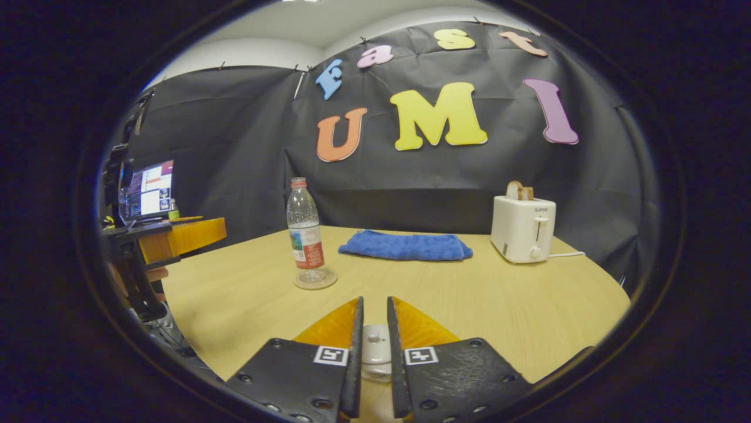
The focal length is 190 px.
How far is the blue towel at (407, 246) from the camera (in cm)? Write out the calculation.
Physical size ≈ 35.2 cm
Endpoints: (345, 243), (472, 250)
Size in the image = √((472 − 345)² + (250 − 243)²) = 127 px
Depth = focal length × physical size ÷ size in the image = 190 × 35.2 ÷ 127 = 52.7 cm
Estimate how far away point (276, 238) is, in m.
0.756
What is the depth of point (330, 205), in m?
1.062
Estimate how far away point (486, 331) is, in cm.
18.5
